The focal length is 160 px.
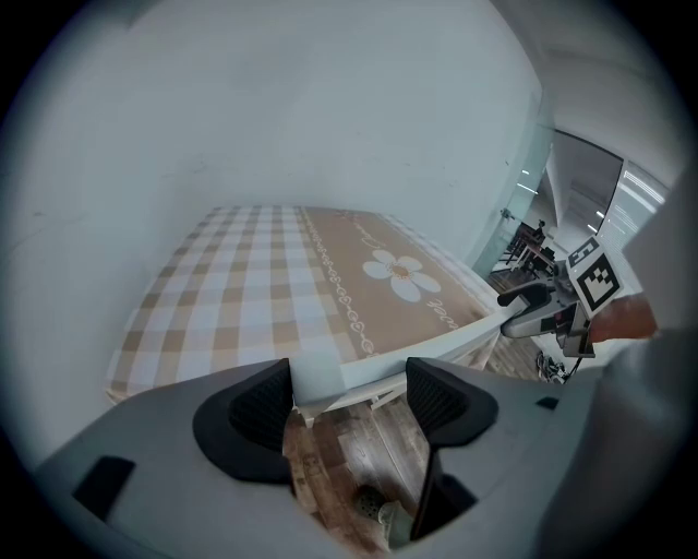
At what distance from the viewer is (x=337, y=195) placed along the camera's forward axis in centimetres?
67.6

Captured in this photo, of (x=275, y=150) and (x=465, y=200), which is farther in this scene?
(x=465, y=200)

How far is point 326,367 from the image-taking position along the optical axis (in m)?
0.081

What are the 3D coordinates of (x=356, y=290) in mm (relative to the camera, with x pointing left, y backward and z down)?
(-8, -277, 20)

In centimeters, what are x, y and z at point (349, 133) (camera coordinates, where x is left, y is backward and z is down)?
(0.8, -52.6, -57.2)

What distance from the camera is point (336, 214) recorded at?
1.870 ft

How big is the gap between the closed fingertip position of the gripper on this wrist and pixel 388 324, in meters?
0.134

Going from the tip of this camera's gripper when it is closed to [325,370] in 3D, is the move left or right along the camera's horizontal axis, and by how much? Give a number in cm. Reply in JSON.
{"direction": "left", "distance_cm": 2.2}

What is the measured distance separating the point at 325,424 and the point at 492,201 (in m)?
1.998

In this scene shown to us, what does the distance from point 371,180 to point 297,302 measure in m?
0.690

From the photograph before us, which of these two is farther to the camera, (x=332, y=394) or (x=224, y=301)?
(x=224, y=301)

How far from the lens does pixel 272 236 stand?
0.362m

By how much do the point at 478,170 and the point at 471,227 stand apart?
499 millimetres

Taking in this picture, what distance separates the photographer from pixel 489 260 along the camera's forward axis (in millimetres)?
1492

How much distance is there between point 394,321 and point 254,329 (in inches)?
7.62

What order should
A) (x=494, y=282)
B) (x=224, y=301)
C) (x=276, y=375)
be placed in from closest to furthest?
(x=276, y=375)
(x=224, y=301)
(x=494, y=282)

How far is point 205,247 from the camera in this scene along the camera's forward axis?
0.911ft

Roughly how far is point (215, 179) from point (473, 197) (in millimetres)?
1540

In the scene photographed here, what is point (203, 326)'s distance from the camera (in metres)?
0.160

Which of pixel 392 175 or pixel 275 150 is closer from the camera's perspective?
pixel 275 150

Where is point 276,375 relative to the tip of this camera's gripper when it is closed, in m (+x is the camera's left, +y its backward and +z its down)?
(0.042, 0.044, -0.009)

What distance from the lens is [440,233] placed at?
1099 mm

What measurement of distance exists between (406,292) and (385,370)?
0.229m

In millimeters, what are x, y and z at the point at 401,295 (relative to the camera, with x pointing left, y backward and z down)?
(-93, -295, 30)

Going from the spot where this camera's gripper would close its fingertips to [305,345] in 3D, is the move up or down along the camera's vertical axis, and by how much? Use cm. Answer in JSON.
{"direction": "down", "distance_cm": 2.5}

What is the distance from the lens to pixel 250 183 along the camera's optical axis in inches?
20.08

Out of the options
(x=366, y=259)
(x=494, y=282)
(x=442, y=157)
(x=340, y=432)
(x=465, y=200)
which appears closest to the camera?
(x=366, y=259)
